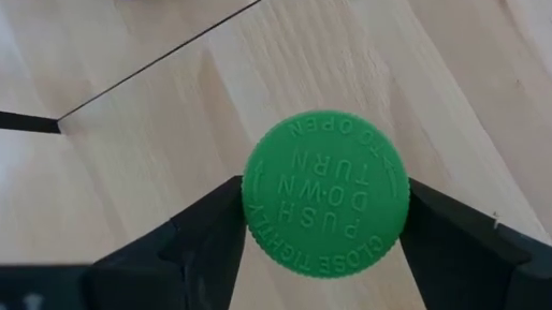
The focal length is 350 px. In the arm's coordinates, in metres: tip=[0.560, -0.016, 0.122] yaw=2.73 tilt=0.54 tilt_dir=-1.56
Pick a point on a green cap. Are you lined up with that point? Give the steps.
Green cap: at (325, 195)
Spot straight below the gripper: (325, 192)
Offset right in the image: about 0.003 m
Offset up in the image: about 0.000 m
Image right, in the arm's axes = (cos(yaw), sin(yaw)) = (cos(2.73), sin(2.73)) = (-0.916, 0.400)
Image up, in the arm's axes = (-sin(yaw), cos(yaw)) = (-0.400, -0.916)
Move = offset right * image right + offset up * image up = 0.003 * (-0.916, 0.400) + 0.000 * (-0.400, -0.916) = (-0.003, 0.001) m
Target = tip + move = (0.560, -0.016) + (-0.003, 0.001) = (0.557, -0.015) m
Length of the move = sqrt((-0.003)^2 + 0.001^2) = 0.003 m
Lined up (within 0.02 m)? 0.003 < 0.02, so yes
